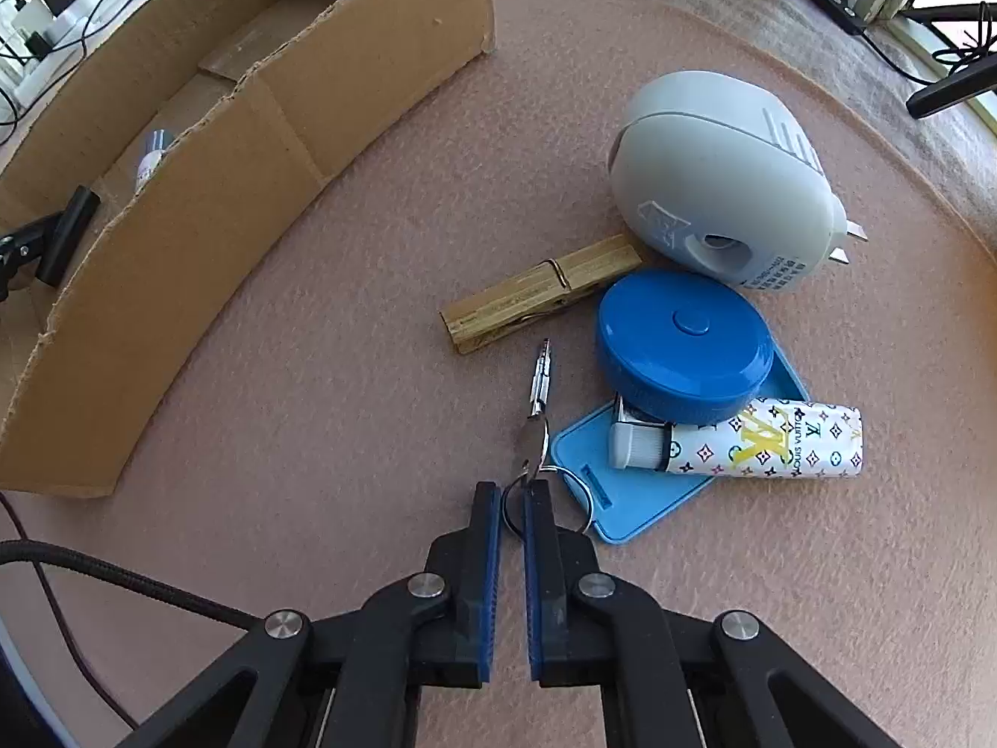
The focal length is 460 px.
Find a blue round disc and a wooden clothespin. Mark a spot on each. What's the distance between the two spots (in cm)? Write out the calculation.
Blue round disc: at (685, 347), depth ≈ 10.9 cm
Wooden clothespin: at (544, 290), depth ≈ 12.8 cm
Difference across the image ≈ 3.8 cm
Depth difference = 12.8 − 10.9 = 1.9 cm
Total distance = √(difference across the image² + depth difference²) = √(3.8² + 1.9²) = 4.2 cm
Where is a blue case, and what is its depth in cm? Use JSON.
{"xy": [630, 499], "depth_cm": 12.2}
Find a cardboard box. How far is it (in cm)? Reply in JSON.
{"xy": [316, 27], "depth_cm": 9.0}
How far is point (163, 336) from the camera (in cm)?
11.8
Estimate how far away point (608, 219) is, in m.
0.14
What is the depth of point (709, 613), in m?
0.12
